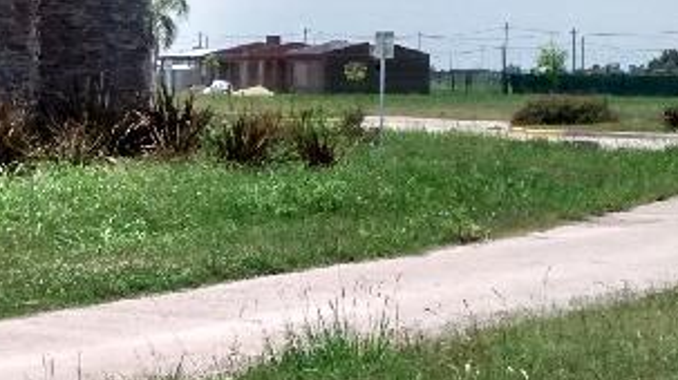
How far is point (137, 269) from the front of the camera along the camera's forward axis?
496 inches

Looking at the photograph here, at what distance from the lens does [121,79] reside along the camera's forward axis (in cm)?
2783

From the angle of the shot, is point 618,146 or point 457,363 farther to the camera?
point 618,146

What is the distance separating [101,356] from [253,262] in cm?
389

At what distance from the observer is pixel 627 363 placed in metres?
8.09

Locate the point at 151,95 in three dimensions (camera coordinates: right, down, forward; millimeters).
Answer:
(-3344, -1693, 27456)

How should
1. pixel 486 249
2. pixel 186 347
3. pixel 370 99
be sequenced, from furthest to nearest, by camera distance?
1. pixel 370 99
2. pixel 486 249
3. pixel 186 347

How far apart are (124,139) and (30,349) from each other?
47.6 feet

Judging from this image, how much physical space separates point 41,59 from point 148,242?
1408 centimetres

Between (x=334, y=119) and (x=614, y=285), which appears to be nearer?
(x=614, y=285)

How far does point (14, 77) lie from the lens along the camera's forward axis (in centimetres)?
2578

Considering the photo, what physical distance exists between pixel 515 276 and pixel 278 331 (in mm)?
3446

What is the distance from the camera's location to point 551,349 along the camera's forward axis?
8.44 meters

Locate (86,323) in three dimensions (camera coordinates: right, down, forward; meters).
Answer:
(-1.72, 0.90, 10.57)

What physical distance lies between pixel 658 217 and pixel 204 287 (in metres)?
7.46

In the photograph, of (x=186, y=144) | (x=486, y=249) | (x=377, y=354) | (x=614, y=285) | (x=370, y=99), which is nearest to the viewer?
(x=377, y=354)

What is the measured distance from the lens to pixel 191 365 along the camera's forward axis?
894cm

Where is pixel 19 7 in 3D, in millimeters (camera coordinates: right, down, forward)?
(-5362, -3055, 25801)

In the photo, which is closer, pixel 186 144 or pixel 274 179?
pixel 274 179

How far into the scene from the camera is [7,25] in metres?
25.7

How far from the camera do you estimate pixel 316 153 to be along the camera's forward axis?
22.9 meters

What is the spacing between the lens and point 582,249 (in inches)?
585

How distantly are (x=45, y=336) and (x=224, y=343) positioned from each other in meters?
1.23
